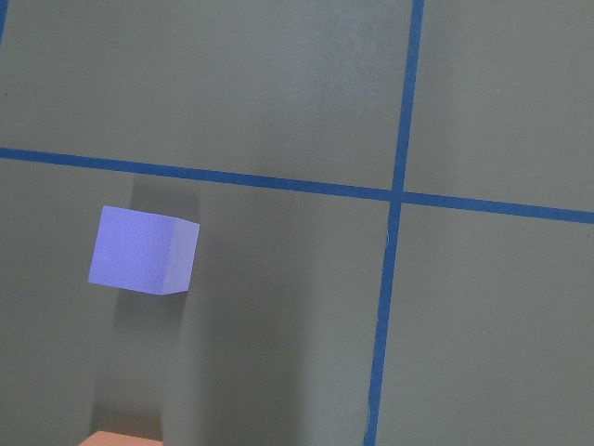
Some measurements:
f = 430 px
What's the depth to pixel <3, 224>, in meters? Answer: 0.404 m
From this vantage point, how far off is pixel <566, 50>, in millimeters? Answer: 379 mm
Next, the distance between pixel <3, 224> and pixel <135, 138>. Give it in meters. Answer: 0.150 m
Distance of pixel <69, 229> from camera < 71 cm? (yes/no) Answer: Yes
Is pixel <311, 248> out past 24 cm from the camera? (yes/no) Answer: Yes
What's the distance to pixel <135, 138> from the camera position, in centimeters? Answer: 40.1 cm
